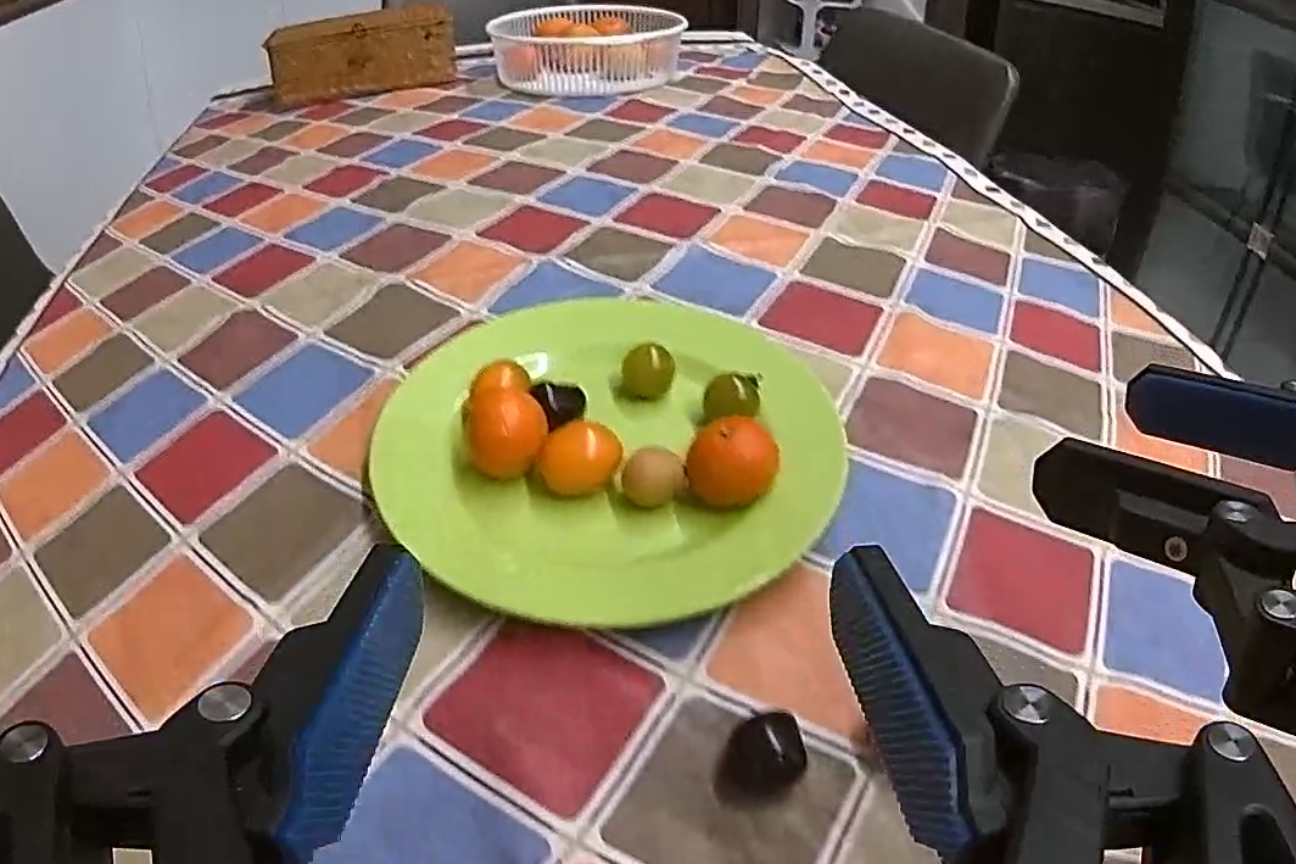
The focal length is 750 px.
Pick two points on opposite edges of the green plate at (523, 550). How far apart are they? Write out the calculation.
Real span ≈ 21.4 cm
Opposite edges: (369, 463), (847, 463)
Span in the image = 847 − 369 = 478 px
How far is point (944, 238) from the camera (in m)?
0.55
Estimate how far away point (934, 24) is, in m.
1.76
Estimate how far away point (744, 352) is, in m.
0.39
